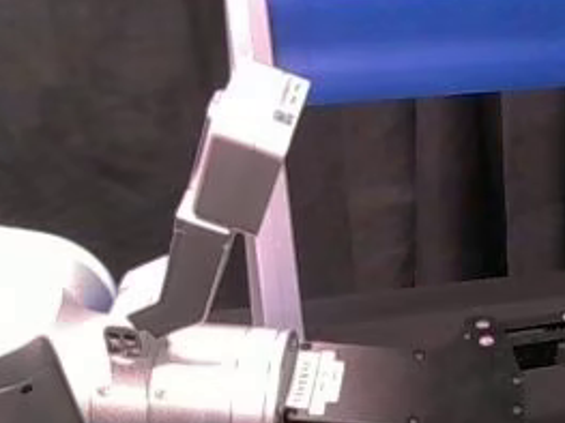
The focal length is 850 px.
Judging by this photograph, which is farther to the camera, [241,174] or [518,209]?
[518,209]

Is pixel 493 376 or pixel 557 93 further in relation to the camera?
pixel 557 93

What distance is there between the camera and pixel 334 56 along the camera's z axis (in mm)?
500

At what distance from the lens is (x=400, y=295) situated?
29.06 inches

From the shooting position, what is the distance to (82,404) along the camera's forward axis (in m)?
0.352

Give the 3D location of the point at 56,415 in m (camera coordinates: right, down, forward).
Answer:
(-0.091, 0.084, 0.362)

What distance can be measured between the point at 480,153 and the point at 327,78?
1.796ft

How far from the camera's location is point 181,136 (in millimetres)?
1281

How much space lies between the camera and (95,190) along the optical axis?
1.321 meters

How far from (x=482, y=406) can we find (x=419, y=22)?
10.17 inches

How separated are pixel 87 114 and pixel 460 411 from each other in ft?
3.414

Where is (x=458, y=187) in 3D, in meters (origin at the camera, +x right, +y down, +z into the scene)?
(0.213, -0.029, 1.009)

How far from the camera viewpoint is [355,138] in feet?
3.607

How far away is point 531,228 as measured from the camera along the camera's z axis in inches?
34.90

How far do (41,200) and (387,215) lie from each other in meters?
0.537

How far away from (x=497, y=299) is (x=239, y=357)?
1.362 ft

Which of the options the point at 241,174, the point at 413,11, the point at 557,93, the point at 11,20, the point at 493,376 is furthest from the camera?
the point at 11,20

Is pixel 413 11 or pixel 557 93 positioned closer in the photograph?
pixel 413 11

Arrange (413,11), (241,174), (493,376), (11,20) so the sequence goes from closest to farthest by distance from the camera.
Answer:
1. (241,174)
2. (493,376)
3. (413,11)
4. (11,20)

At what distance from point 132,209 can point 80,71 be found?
0.208 m

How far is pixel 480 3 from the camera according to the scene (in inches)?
19.99

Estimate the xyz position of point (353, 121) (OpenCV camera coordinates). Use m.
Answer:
(0.093, -0.115, 1.093)

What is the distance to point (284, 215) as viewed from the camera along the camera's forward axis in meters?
0.504
